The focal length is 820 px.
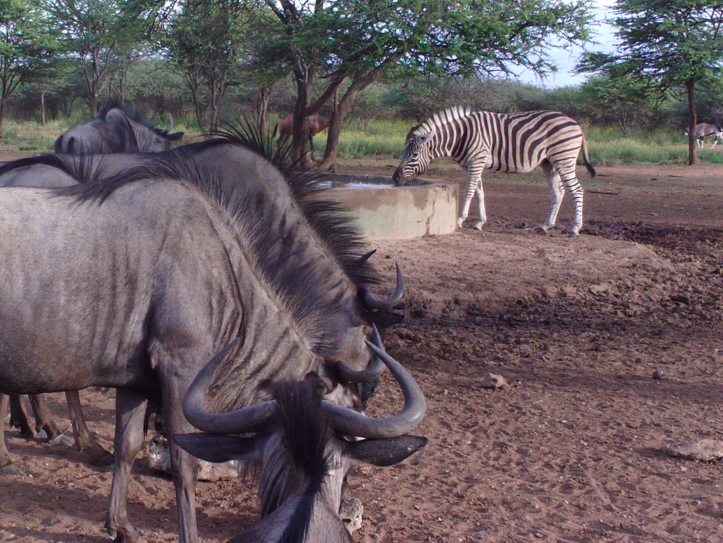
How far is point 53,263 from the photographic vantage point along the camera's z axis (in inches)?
133

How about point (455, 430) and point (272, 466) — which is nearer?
point (272, 466)

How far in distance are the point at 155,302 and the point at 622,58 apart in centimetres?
2686

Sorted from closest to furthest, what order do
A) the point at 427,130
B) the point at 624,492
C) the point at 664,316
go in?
the point at 624,492, the point at 664,316, the point at 427,130

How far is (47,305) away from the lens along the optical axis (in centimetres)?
335

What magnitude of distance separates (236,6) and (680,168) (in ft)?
43.6

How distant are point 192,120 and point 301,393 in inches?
1634

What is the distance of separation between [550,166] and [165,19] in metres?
8.97

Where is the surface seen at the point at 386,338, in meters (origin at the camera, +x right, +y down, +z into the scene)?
(0.21, 0.58, 7.00)

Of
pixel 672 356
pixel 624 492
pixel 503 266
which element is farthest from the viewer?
pixel 503 266

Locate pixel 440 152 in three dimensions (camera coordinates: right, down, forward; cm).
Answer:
(135, -205, 1445)

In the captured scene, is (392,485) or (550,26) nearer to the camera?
(392,485)

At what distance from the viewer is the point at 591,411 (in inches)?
221

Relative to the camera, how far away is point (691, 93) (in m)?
25.6

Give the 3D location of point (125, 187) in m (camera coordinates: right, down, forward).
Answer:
(-1.07, -0.38, 3.64)

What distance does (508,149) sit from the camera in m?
14.2

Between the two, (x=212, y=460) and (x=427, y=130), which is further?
(x=427, y=130)

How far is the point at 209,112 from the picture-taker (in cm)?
3747

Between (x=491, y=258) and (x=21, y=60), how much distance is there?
1282 inches

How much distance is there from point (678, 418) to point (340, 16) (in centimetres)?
1188

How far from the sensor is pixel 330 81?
19191 mm

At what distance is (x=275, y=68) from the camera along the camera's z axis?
62.0 feet

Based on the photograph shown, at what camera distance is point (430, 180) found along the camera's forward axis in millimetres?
14497
